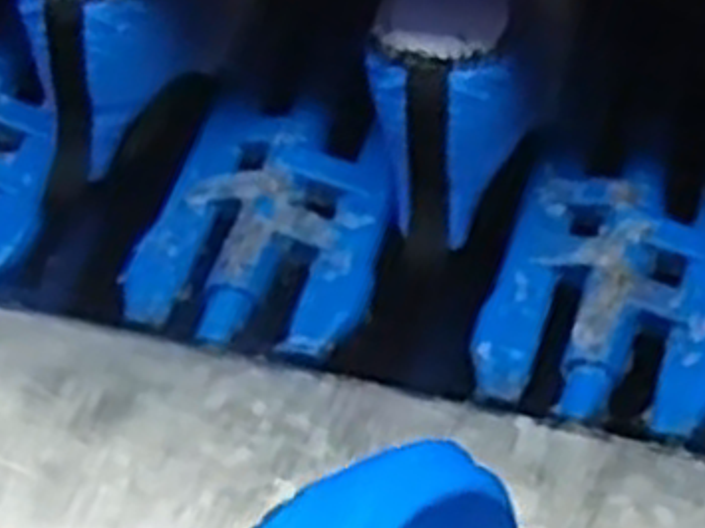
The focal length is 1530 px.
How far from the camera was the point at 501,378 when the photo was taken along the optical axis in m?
0.575

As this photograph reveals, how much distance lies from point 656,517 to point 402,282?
5.85 inches

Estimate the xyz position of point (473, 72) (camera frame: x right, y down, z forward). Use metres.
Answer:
(0.044, -0.069, 0.555)

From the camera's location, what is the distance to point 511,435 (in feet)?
1.711

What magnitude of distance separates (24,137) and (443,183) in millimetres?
204

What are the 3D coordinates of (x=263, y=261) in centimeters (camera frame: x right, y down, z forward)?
(-3.5, -0.1, 61.3)

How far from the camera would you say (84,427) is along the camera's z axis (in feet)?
1.782

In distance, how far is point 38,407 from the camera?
55.1 centimetres

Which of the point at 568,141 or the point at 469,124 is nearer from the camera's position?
the point at 469,124

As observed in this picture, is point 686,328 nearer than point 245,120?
Yes

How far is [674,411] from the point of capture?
22.23 inches

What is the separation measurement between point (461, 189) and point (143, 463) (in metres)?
0.157

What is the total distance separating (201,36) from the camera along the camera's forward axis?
2.133 ft

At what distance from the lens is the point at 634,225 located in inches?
23.77

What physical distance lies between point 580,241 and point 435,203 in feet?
0.214

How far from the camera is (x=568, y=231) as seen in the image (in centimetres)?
61.8

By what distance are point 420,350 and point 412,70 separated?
111 millimetres

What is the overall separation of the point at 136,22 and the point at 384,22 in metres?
0.099

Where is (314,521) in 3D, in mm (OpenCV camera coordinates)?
(-7, 51, 300)

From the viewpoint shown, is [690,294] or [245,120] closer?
[690,294]

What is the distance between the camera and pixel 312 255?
61.8 cm
